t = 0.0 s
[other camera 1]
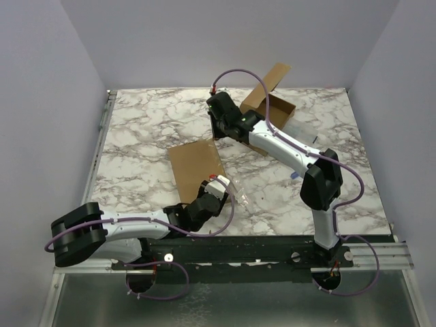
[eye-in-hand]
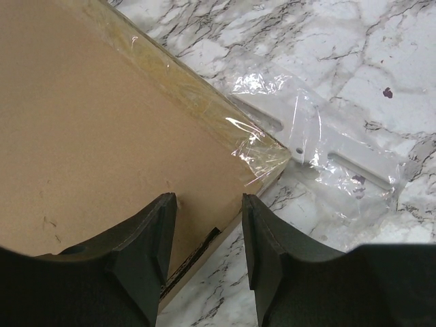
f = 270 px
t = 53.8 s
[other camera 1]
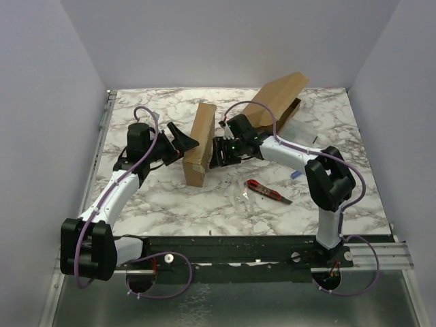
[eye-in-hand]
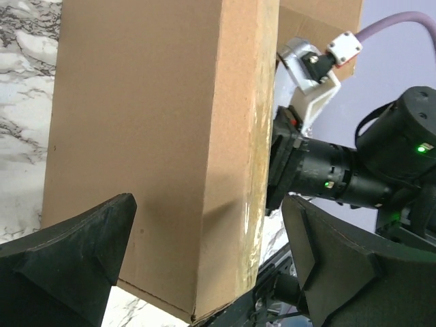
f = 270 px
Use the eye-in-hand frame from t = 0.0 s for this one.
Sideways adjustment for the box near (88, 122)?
Compared with the fingertips, the box near (88, 122) sits off to the side by 3.2 inches left.
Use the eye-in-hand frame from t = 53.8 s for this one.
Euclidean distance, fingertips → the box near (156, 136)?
The straight-line distance between the gripper tips and the box near (156, 136) is 1.9 inches.
